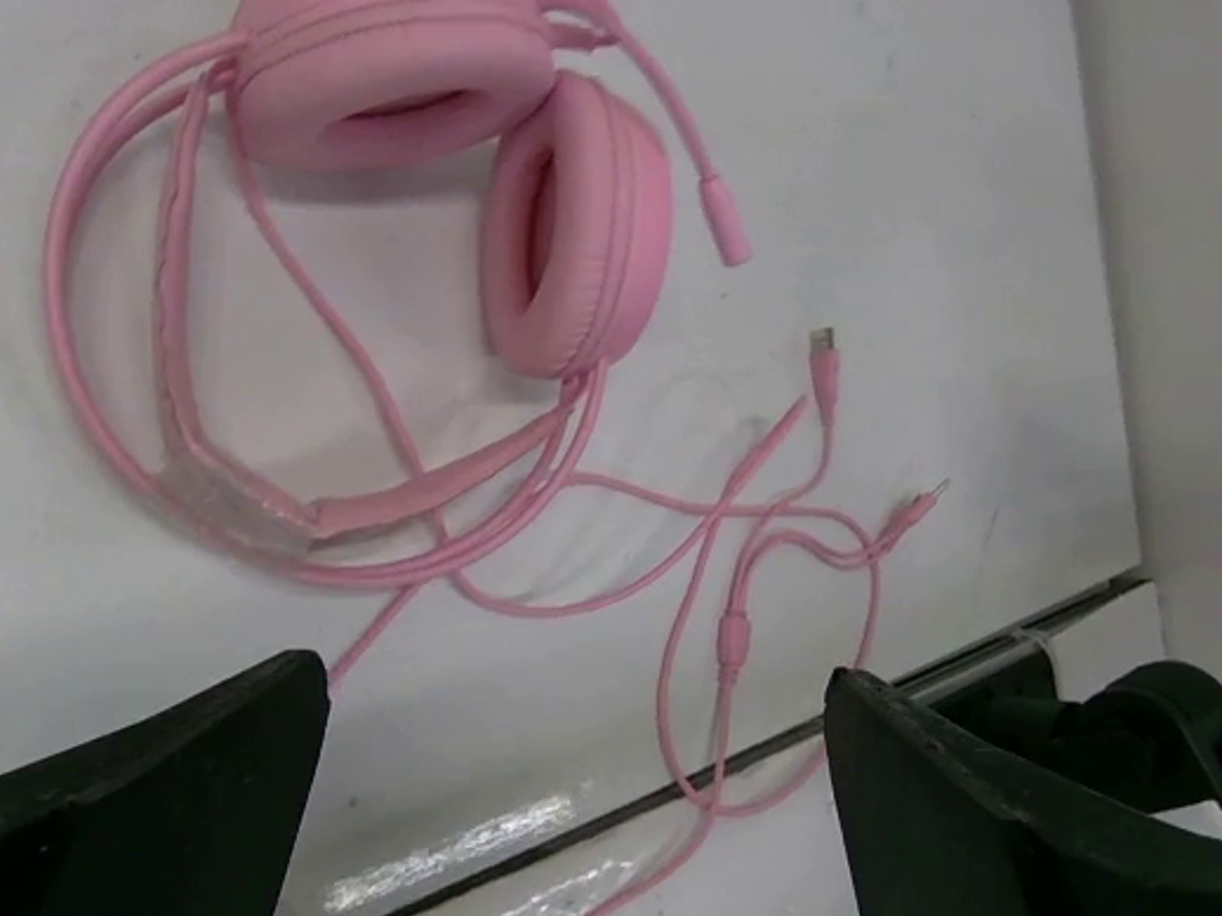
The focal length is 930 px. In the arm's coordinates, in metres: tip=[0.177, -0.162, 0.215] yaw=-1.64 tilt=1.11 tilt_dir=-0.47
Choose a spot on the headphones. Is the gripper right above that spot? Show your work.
Headphones: pixel (328, 83)
Where the gripper would land: (211, 662)
Offset right in the image ≈ 0.002 m
Offset up in the image ≈ 0.165 m
Image right, in the arm's axes = (cos(yaw), sin(yaw)) = (cos(-1.64), sin(-1.64)) = (-0.069, -0.998)
Image up, in the arm's axes = (-sin(yaw), cos(yaw)) = (0.998, -0.069)
Move = offset right × image right + offset up × image up = 0.002 × (-0.069, -0.998) + 0.165 × (0.998, -0.069) = (0.165, -0.013) m
Target = tip + move = (0.177, -0.162) + (0.165, -0.013) = (0.342, -0.175) m
Length of the move = √(0.165² + (-0.013)²) = 0.166 m
Lined up (within 0.02 m)? 0.166 ≥ 0.02, so no
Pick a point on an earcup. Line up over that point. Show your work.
Earcup: pixel (578, 210)
Where the gripper would land: (211, 662)
Offset right in the image ≈ 0.081 m
Offset up in the image ≈ 0.147 m
Image right, in the arm's axes = (cos(yaw), sin(yaw)) = (cos(-1.64), sin(-1.64)) = (-0.069, -0.998)
Image up, in the arm's axes = (-sin(yaw), cos(yaw)) = (0.998, -0.069)
Move = offset right × image right + offset up × image up = 0.081 × (-0.069, -0.998) + 0.147 × (0.998, -0.069) = (0.141, -0.091) m
Target = tip + move = (0.177, -0.162) + (0.141, -0.091) = (0.318, -0.253) m
Length of the move = √(0.141² + (-0.091)²) = 0.168 m
Lined up before moving (within 0.02 m)? 0.168 ≥ 0.02, so no
